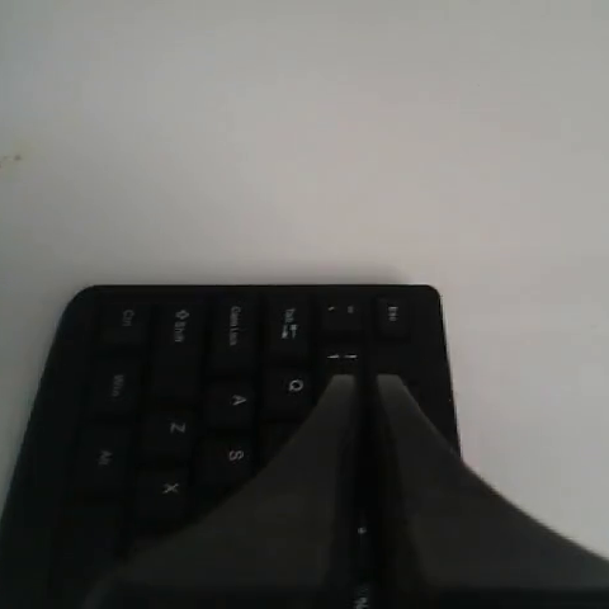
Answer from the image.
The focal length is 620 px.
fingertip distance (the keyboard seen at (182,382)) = 11 centimeters
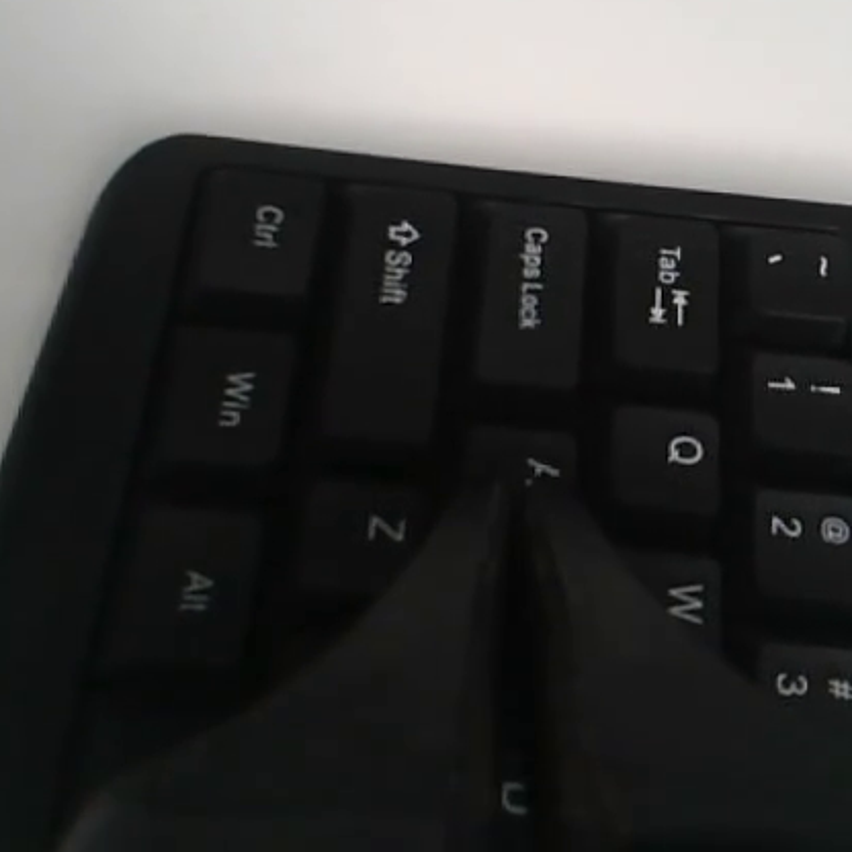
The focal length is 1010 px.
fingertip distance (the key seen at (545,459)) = 2 centimeters
